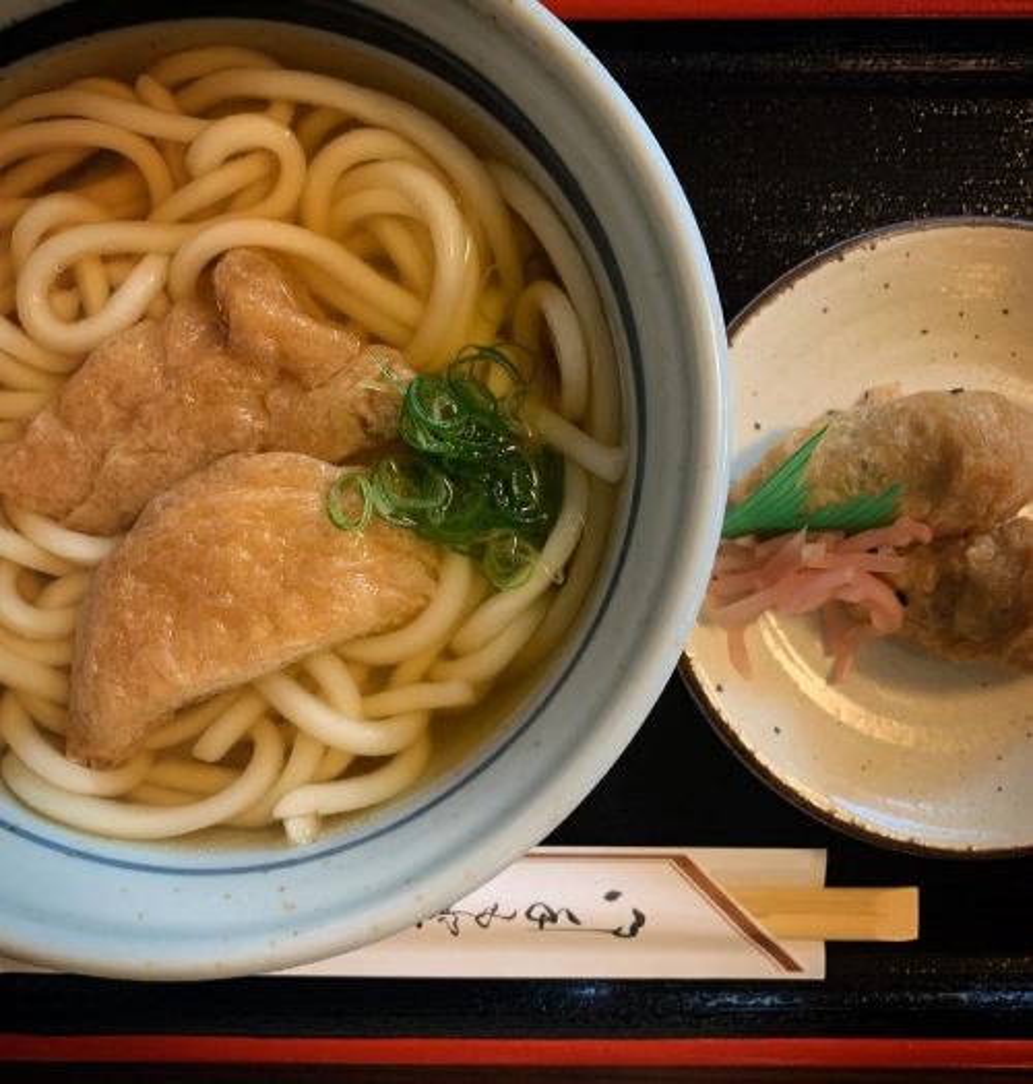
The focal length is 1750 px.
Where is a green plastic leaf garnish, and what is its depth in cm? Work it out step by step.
Pixel: (792, 498)
Edges: (726, 513), (897, 500)
Size in the image = √((897 - 726)² + (513 - 500)²) = 171 px
True size ≈ 4.1 cm
Depth = focal length · true size / size in the image = 1750 · 4.1 / 171 = 42.0 cm
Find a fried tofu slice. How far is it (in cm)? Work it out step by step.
Pixel: (230, 593)
Edges: (73, 684), (374, 519)
Size in the image = √((374 - 73)² + (684 - 519)²) = 343 px
True size ≈ 6.8 cm
Depth = focal length · true size / size in the image = 1750 · 6.8 / 343 = 34.7 cm
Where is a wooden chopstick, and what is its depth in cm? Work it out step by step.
Pixel: (833, 911)
Edges: (728, 893), (916, 917)
Size in the image = √((916 - 728)² + (917 - 893)²) = 190 px
True size ≈ 4.4 cm
Depth = focal length · true size / size in the image = 1750 · 4.4 / 190 = 40.5 cm
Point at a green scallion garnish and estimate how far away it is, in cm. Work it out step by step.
Pixel: (467, 467)
Edges: (441, 372), (501, 587)
Size in the image = √((501 - 441)² + (587 - 372)²) = 223 px
True size ≈ 4.5 cm
Depth = focal length · true size / size in the image = 1750 · 4.5 / 223 = 35.3 cm
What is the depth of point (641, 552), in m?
0.315
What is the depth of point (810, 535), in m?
0.426
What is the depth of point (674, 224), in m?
0.301
